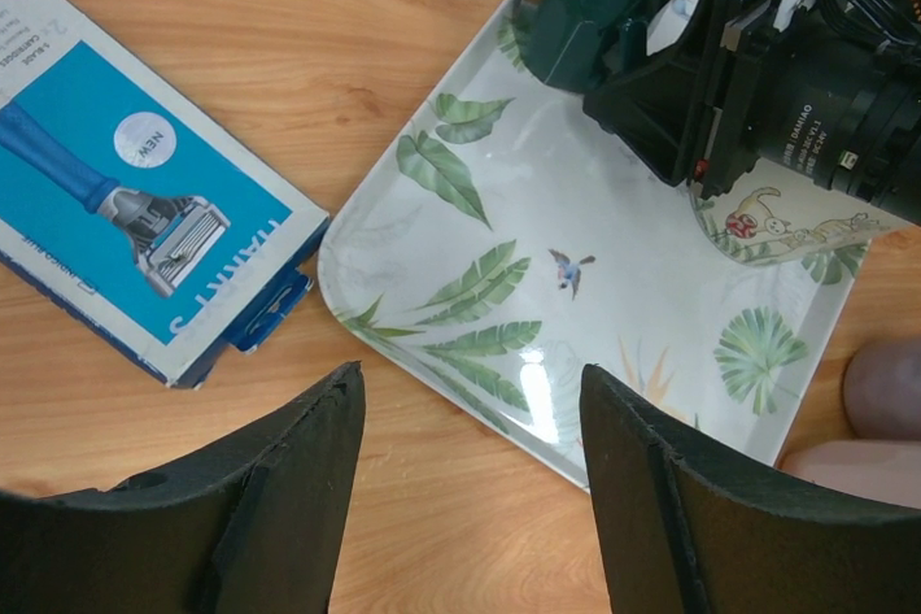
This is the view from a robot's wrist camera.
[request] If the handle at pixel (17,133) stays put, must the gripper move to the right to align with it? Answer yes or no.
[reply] No
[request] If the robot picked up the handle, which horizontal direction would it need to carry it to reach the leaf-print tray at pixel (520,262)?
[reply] Right
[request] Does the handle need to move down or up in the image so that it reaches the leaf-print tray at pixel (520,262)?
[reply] Down
